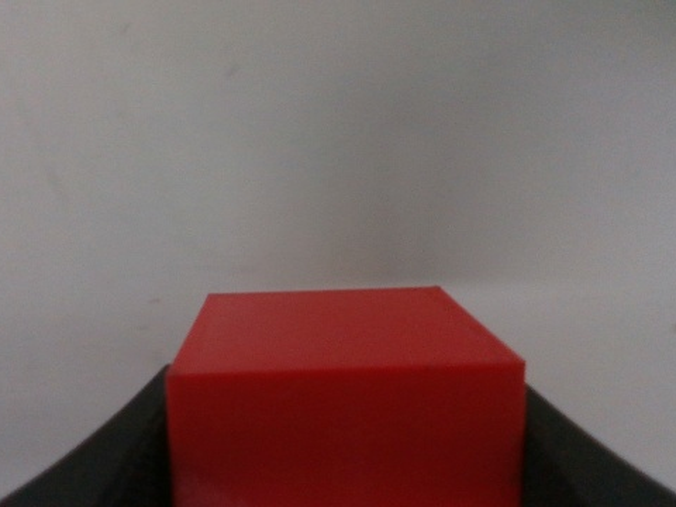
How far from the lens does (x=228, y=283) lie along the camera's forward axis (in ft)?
0.550

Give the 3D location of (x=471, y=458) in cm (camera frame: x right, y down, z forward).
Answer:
(2.0, 3.1, 9.7)

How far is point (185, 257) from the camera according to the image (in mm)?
165

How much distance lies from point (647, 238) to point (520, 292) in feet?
0.128

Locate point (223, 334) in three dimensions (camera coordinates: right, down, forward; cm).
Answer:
(-2.2, 1.5, 11.8)

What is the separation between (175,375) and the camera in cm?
9.3

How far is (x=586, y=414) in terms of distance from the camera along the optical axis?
0.189 meters

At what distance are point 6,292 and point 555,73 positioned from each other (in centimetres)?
15.6

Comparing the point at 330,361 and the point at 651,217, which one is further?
the point at 651,217

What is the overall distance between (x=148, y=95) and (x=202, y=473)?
4.07 inches

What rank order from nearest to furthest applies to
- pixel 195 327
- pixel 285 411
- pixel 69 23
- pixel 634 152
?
pixel 285 411 < pixel 195 327 < pixel 69 23 < pixel 634 152

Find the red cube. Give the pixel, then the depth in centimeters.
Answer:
(344, 395), 9.4 centimeters

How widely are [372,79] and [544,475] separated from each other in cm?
11.2

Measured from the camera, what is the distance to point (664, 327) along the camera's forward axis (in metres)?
0.190

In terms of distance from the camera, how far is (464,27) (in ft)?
0.568

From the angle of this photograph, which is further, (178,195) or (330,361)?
(178,195)

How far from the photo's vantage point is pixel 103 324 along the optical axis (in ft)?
0.534

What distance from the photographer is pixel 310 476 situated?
9.5cm
